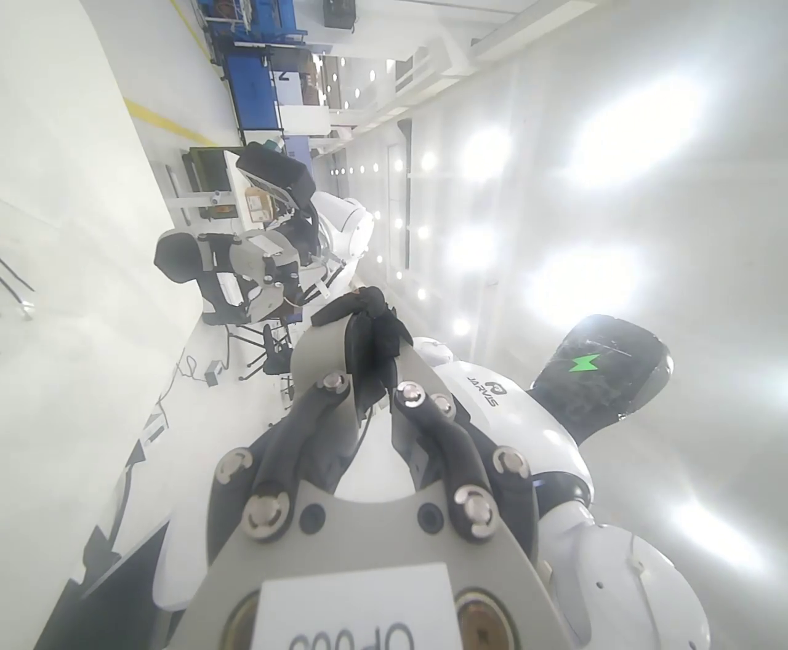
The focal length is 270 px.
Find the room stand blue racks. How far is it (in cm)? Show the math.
Pixel: (255, 105)
Edge pixels: (224, 73), (304, 44)
Size in pixels = sqrt((304 - 224)^2 + (73 - 44)^2) = 85 px
Actual size: about 162.4 cm
Depth = focal length * actual size / size in pixels = 270 * 162.4 / 85 = 515.9 cm
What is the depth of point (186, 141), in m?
2.919
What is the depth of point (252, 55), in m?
5.199
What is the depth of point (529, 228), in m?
5.638
